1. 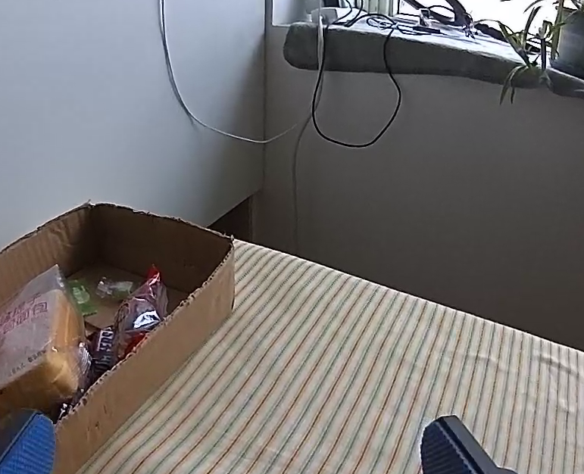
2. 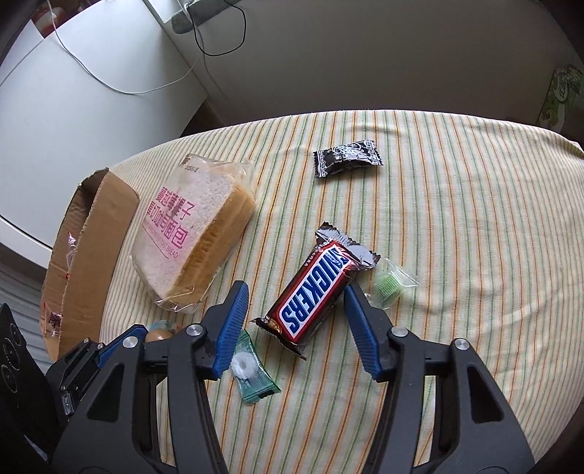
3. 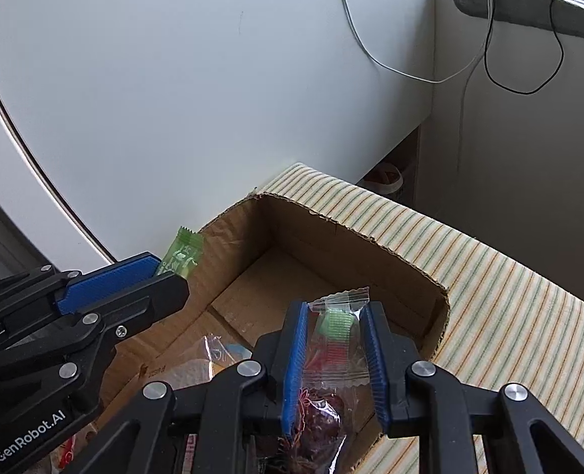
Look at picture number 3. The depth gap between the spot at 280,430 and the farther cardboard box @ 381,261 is 12 cm.
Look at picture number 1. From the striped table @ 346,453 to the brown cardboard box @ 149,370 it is 14 cm.
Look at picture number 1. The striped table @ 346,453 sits 27 cm from the camera.
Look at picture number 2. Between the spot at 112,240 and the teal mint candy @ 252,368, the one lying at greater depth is the spot at 112,240.
